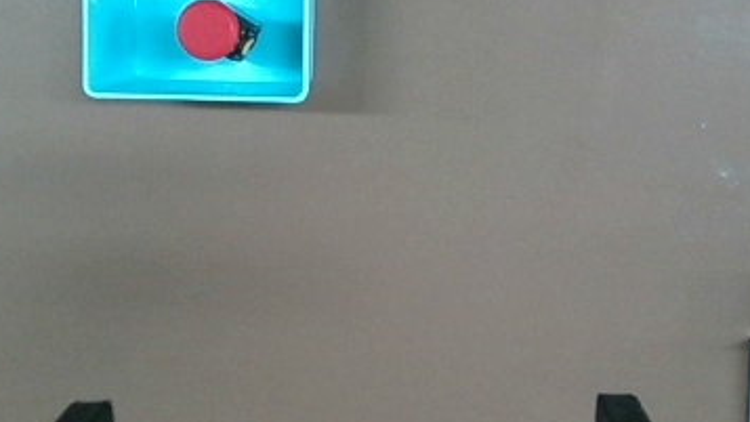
Query: 0.02 m: is the red button wider than that? Write 1 for yes and 0 for no.
Result: 1
